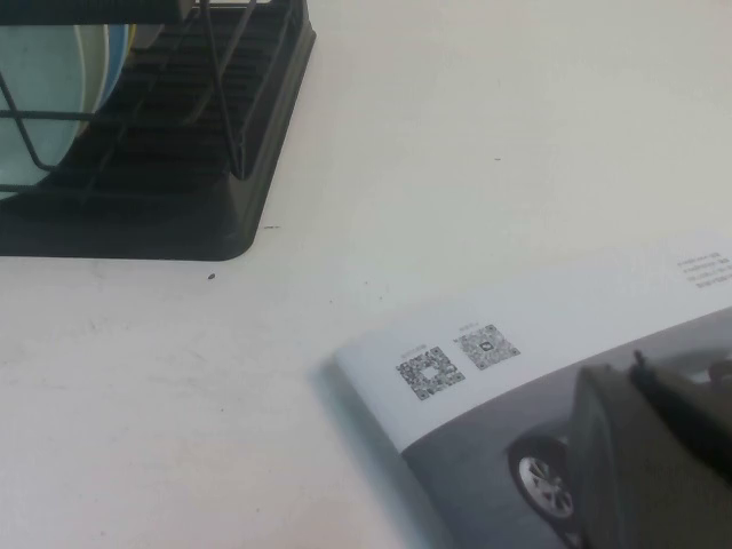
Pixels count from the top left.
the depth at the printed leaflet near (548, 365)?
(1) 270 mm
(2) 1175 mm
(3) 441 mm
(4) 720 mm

(1)

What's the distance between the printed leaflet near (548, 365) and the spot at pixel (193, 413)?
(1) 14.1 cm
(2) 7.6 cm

(1)

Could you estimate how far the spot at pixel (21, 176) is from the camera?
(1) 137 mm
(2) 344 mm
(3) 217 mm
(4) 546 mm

(2)

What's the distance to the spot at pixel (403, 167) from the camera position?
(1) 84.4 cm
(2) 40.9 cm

(2)

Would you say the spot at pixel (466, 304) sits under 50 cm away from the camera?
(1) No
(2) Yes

(2)

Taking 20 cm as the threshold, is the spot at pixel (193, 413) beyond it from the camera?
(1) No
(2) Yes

(2)

